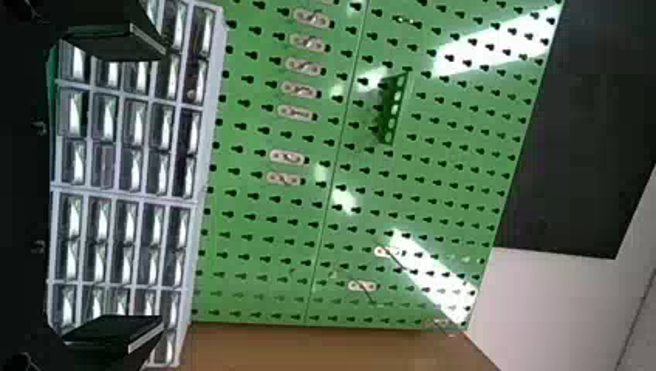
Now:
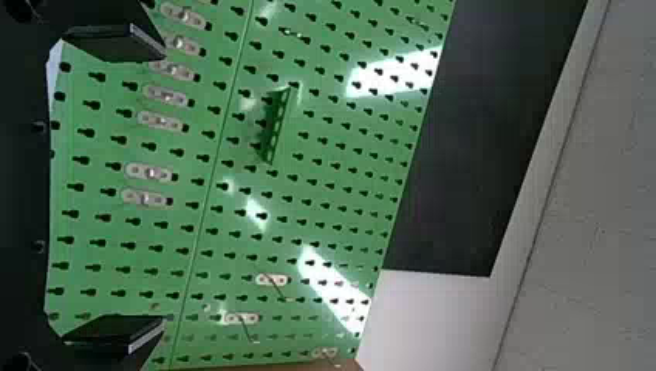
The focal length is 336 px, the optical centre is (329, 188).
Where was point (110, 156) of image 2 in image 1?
[258, 145]
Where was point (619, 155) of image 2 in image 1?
out of view
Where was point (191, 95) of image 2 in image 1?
[318, 87]
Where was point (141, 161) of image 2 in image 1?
[280, 147]
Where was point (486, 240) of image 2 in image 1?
[610, 219]
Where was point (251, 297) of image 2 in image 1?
[370, 267]
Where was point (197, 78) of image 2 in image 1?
[323, 72]
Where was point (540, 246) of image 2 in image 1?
out of view
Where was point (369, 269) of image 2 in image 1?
[480, 245]
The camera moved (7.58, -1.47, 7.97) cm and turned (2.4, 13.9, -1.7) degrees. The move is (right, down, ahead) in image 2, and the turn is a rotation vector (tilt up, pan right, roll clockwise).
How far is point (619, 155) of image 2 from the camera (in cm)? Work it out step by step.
In image 1: out of view, so can't triangulate
Estimated depth ≈ 134.3 cm
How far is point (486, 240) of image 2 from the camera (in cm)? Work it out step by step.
In image 1: (610, 219)
Lens distortion: small
Corrected for the turn = (610, 219) rotated by (-2.4, -13.9, 1.7) degrees = (493, 234)
Disparity in x = 493 − 486 = 7 px, too small to triangulate
Estimated depth ≈ 134.3 cm
